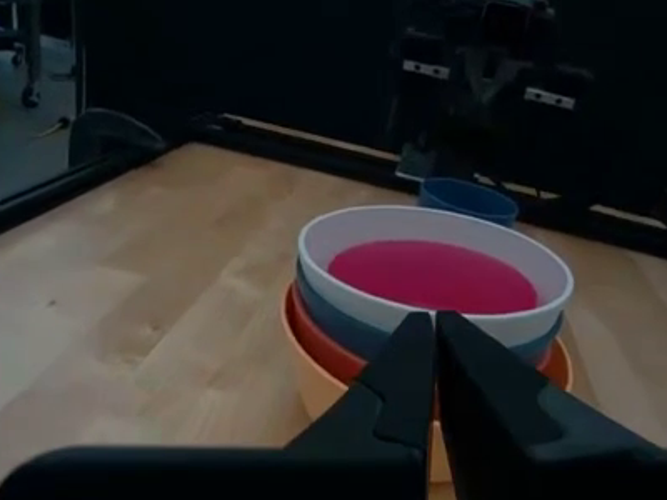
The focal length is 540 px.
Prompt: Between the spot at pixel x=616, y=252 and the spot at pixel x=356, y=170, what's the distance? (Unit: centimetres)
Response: 37.0 centimeters

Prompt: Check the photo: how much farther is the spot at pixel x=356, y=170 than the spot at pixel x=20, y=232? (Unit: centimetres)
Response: 29.0 centimeters

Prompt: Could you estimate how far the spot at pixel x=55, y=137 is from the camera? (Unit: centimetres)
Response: 320.4 centimeters

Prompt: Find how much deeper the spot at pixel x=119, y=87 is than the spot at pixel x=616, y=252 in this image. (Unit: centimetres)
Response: 43.7 centimeters

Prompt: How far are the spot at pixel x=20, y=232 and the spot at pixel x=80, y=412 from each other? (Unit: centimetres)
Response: 23.2 centimeters

